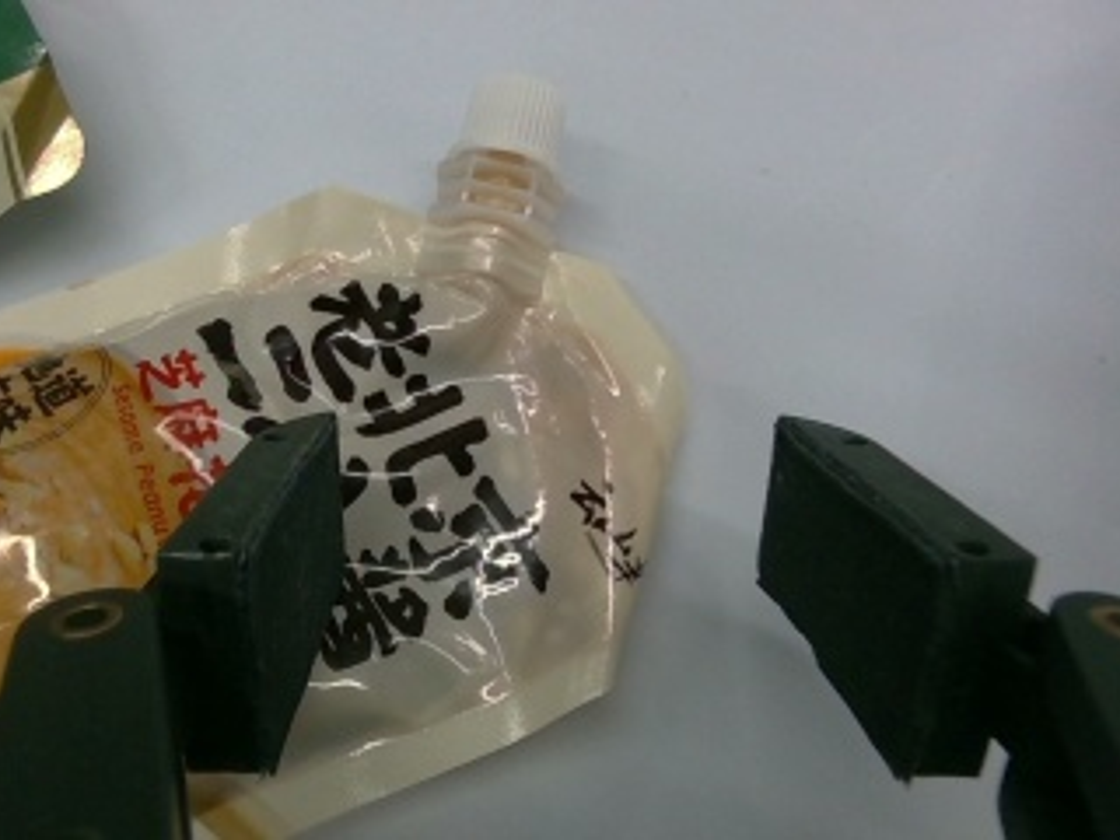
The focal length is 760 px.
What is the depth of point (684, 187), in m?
0.15
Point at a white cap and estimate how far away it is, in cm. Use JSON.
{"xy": [512, 106], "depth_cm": 14.4}
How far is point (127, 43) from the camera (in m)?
0.16
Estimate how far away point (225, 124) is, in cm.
15.3
